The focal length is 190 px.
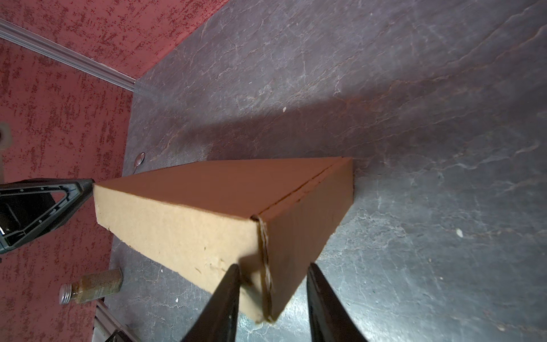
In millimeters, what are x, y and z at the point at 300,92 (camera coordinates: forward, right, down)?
(281, 44, -100)

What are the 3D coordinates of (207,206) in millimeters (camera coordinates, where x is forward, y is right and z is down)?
(111, -36, 22)

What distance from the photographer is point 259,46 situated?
0.346 meters

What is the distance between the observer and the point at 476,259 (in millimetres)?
157

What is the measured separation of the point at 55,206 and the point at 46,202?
0.025 metres

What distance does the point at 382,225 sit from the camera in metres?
0.198

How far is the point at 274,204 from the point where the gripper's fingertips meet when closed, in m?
0.032

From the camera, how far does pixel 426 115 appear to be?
190 mm

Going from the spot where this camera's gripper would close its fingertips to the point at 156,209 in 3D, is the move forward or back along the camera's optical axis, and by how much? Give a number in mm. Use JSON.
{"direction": "forward", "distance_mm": 45}

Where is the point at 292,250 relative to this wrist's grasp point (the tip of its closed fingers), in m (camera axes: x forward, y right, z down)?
(0.007, 0.013, -0.009)

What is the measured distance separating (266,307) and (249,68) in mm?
352

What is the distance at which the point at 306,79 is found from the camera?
0.279 metres

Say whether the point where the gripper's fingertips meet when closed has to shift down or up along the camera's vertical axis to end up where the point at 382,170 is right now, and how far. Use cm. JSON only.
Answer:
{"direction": "up", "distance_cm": 4.6}

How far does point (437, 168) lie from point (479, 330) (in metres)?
0.122

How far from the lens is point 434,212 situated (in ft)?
0.579

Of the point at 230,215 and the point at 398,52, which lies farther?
the point at 398,52

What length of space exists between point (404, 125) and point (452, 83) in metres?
0.051

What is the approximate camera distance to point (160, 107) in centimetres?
56.0

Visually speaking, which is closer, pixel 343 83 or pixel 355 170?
pixel 355 170

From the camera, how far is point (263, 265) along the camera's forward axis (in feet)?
0.281

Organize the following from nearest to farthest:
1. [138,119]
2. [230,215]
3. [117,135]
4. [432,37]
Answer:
[230,215] → [432,37] → [138,119] → [117,135]

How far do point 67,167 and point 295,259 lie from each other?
32.49 inches

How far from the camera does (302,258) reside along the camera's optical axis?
11.1 centimetres

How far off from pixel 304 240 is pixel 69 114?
86.2 centimetres

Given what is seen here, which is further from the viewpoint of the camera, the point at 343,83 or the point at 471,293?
the point at 343,83

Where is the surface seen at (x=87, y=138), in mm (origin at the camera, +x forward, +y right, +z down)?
(648, -619, -85)

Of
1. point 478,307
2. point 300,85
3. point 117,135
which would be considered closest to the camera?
point 478,307
